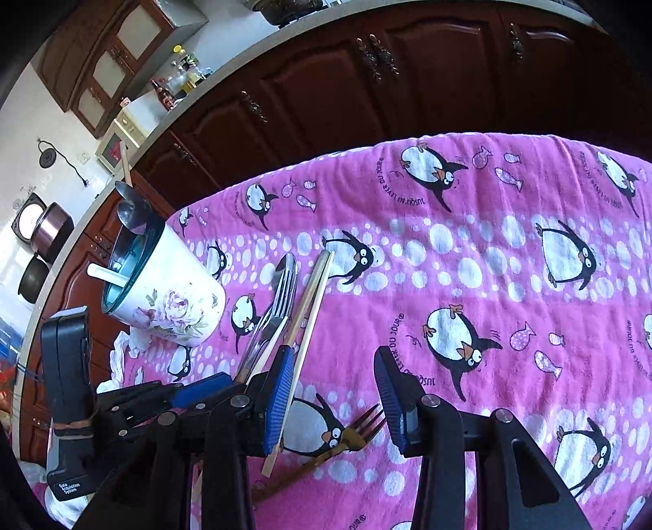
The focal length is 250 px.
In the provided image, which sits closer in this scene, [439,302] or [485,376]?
[485,376]

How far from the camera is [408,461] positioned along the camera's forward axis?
0.118 m

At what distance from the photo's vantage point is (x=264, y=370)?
197 mm

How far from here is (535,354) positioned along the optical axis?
11.3 cm

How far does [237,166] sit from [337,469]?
1.040 metres

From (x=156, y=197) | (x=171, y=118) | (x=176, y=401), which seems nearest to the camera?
(x=176, y=401)

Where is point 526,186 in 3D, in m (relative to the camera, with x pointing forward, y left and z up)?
(0.138, -0.154, 0.080)

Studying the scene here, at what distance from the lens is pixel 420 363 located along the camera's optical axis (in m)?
0.150

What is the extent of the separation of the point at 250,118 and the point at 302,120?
0.190 m

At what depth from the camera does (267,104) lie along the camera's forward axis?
25.04 inches

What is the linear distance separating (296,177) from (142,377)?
1.125 feet

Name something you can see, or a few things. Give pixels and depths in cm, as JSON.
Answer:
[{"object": "small gold fork", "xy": [354, 434], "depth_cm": 14.3}]

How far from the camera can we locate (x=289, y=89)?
58.6cm

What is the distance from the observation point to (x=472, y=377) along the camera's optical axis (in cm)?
12.9

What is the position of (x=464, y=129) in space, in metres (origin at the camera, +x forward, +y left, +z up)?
(0.581, -0.424, 0.501)

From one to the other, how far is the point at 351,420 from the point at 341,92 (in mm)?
797

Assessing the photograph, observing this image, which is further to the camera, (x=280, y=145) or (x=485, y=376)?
(x=280, y=145)
